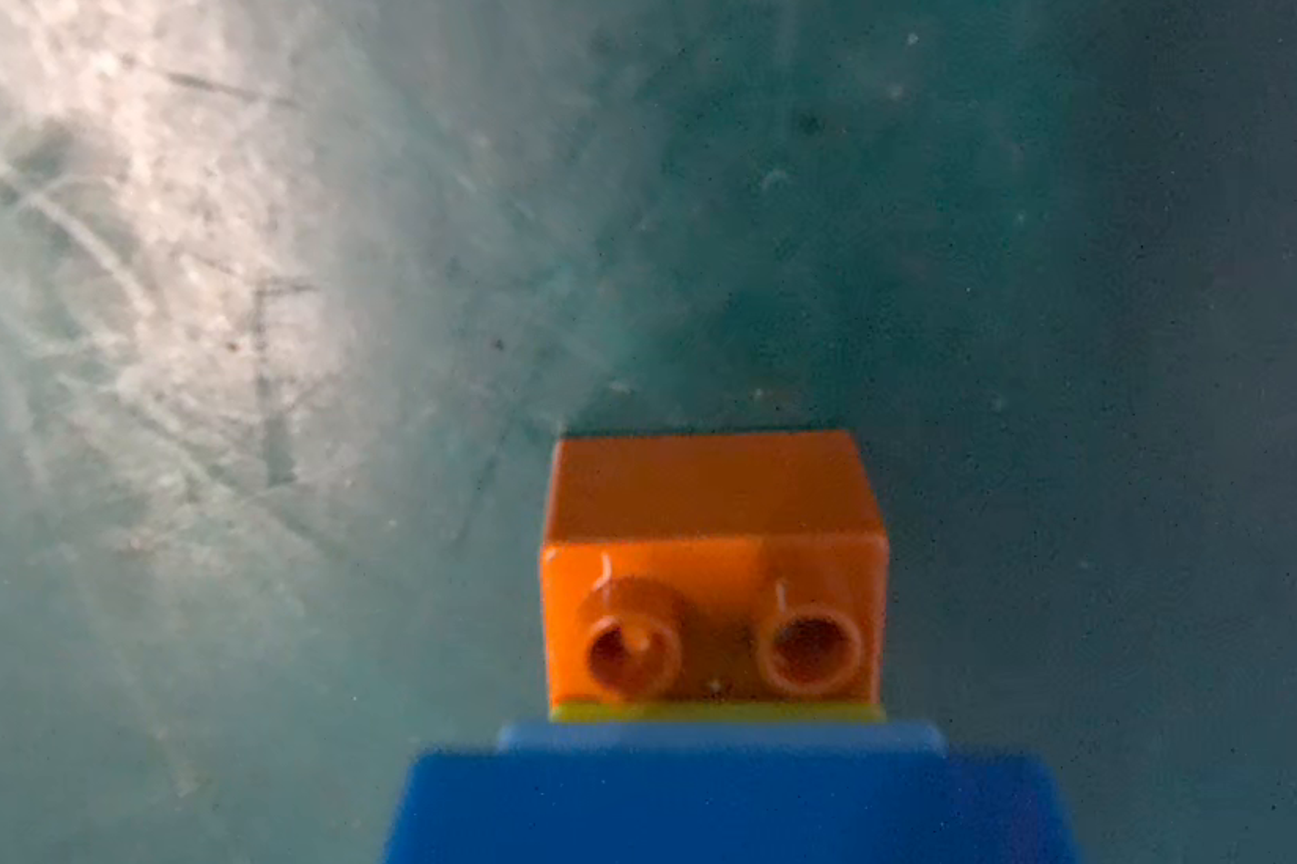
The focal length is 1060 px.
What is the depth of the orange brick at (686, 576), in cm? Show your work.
True size ≈ 3.0 cm
Edge pixels: (540, 578), (886, 574)
Apparent size = √((886 − 540)² + (578 − 574)²) = 346 px
Distance from the camera = focal length × true size ÷ apparent size = 1060 × 3.0 ÷ 346 = 9.2 cm
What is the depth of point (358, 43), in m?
0.095
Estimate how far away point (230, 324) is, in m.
0.103
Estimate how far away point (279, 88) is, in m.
0.096
